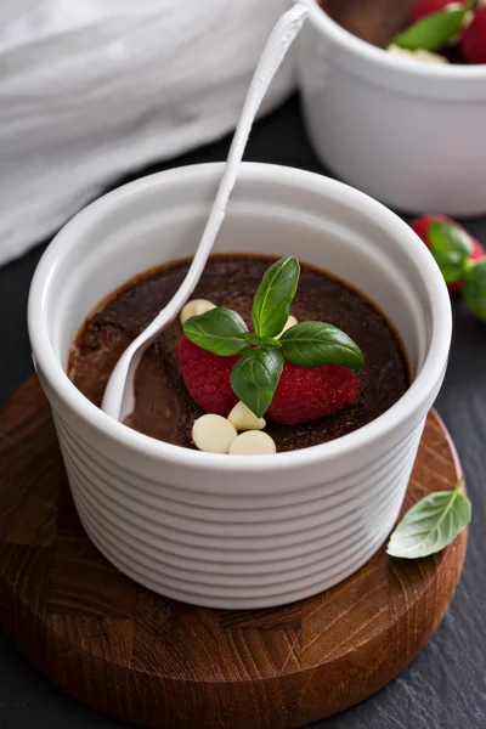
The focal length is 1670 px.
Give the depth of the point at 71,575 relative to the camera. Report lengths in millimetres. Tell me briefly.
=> About 398 millimetres from the camera.
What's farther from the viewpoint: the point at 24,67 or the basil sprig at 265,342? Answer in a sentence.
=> I'd go with the point at 24,67.
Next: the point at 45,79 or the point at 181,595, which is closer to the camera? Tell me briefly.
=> The point at 181,595, I think.
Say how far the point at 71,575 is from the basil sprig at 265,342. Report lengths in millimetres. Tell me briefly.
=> Around 78 millimetres, point to point.
